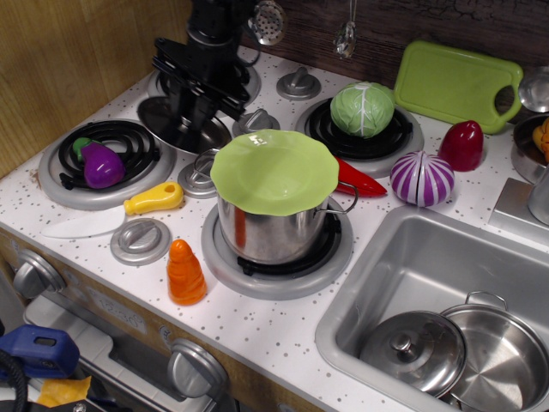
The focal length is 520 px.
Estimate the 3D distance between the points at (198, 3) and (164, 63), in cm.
9.4
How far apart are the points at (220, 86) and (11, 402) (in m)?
0.301
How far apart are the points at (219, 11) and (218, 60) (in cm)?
5.6
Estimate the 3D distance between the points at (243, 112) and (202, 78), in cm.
4.8
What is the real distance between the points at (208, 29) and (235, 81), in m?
0.063
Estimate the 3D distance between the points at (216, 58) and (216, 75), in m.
0.026
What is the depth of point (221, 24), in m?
0.415
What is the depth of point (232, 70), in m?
0.481
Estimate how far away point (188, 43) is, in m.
0.445
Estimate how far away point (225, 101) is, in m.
0.483
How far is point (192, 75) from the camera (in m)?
0.466
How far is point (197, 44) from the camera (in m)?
0.427
